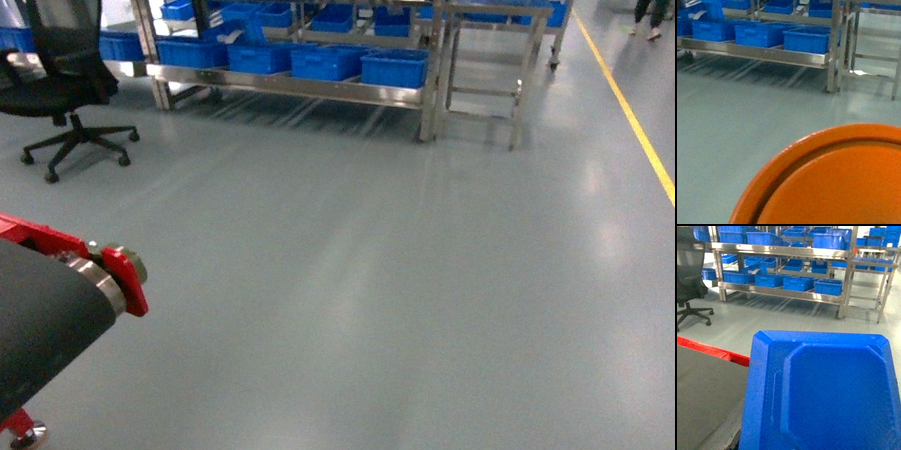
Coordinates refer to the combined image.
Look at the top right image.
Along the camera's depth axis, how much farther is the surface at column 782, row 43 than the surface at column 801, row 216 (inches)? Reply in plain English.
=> The range offset of the surface at column 782, row 43 beyond the surface at column 801, row 216 is 108.5 inches.
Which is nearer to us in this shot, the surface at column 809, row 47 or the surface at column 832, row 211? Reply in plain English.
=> In the depth comparison of the surface at column 809, row 47 and the surface at column 832, row 211, the closer one is the surface at column 832, row 211.
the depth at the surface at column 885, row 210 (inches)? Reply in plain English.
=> The distance between the lens and the surface at column 885, row 210 is 3.2 inches.
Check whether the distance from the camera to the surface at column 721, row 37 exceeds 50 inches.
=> yes
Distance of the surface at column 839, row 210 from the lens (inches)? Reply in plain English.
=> The surface at column 839, row 210 sits 3.2 inches from the camera.
